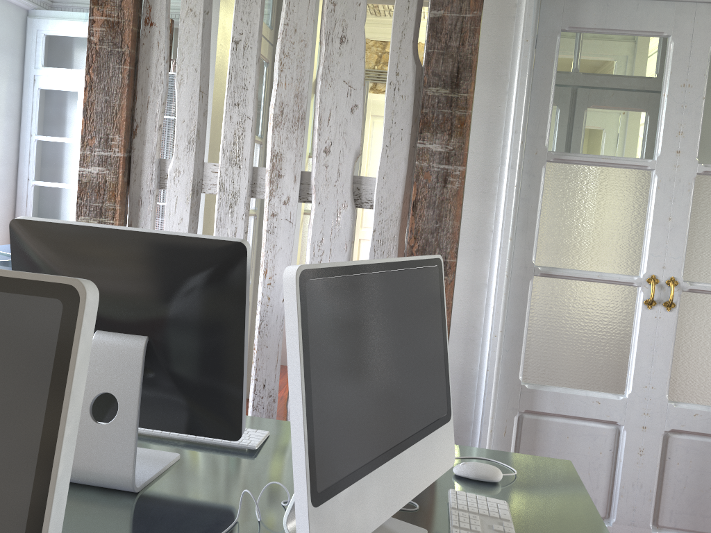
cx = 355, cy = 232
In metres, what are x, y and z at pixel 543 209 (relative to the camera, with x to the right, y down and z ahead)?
(0.67, -0.08, 2.21)

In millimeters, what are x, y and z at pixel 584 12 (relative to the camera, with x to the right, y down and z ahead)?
(798, -765, 2144)

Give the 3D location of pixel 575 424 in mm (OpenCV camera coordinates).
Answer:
(795, 696, 2225)

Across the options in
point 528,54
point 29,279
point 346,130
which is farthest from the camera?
point 346,130

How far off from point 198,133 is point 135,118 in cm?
26

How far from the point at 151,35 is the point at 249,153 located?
1.93 ft

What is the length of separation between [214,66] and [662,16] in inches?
67.6

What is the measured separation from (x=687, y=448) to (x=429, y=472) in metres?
1.52

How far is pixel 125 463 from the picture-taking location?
1.12 m

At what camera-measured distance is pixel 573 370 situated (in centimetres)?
222

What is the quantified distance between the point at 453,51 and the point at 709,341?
53.5 inches

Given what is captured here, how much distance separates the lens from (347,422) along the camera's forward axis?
2.98ft

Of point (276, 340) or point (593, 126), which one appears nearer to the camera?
point (593, 126)

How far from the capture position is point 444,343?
1212 mm

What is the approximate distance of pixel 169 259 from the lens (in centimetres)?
116

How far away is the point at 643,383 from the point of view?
218 centimetres

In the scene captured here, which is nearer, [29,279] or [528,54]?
[29,279]

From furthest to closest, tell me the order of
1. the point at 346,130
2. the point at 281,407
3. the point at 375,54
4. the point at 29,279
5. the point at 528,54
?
the point at 375,54 > the point at 281,407 > the point at 346,130 > the point at 528,54 > the point at 29,279

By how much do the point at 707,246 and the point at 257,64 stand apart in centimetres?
174

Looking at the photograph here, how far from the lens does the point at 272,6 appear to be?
3656mm

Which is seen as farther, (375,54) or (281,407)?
(375,54)

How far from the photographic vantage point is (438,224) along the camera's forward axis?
220 centimetres

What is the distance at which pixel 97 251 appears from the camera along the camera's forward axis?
3.87 feet
